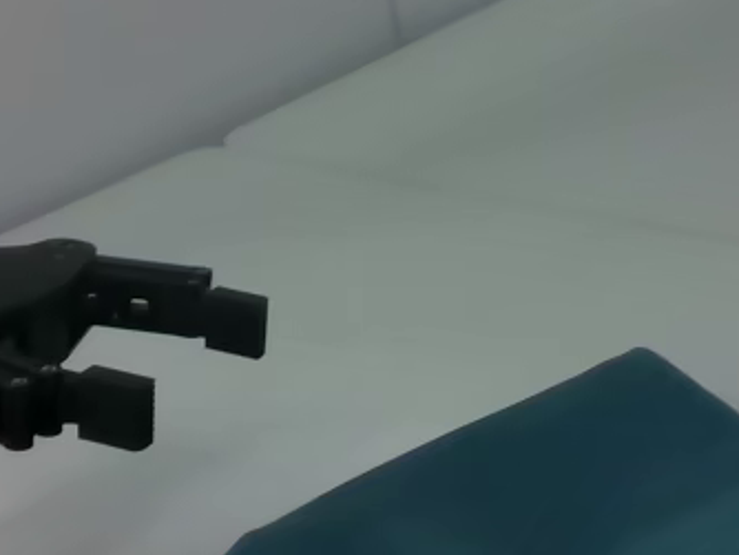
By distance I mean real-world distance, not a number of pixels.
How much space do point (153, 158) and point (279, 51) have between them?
142mm

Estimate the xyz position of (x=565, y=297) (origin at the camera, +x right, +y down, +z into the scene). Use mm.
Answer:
(92, 9, 630)

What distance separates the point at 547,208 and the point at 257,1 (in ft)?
1.410

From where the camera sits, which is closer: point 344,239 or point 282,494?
point 282,494

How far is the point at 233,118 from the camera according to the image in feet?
3.574

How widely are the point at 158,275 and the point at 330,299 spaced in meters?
0.245

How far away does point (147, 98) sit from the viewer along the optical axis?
3.425ft

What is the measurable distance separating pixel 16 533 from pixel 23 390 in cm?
19.7

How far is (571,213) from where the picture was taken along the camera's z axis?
72.2cm

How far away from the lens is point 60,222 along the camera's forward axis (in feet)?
3.142

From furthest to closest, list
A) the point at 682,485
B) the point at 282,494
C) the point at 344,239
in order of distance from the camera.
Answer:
1. the point at 344,239
2. the point at 282,494
3. the point at 682,485

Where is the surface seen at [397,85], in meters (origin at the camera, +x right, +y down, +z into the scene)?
(0.022, -0.151, 1.049)

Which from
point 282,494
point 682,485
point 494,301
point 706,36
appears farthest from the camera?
point 706,36

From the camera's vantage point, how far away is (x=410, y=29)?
117.3 centimetres

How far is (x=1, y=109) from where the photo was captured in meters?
0.979

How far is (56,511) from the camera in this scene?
0.576 metres

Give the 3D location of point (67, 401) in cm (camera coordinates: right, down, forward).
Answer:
(-9.3, 3.8, 41.2)

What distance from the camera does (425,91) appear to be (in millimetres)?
1011

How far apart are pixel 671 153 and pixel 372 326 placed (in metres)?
0.214

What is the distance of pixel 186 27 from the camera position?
3.442ft

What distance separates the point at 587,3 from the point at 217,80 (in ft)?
1.024

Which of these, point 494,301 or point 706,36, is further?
point 706,36

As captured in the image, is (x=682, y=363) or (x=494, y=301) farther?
(x=494, y=301)
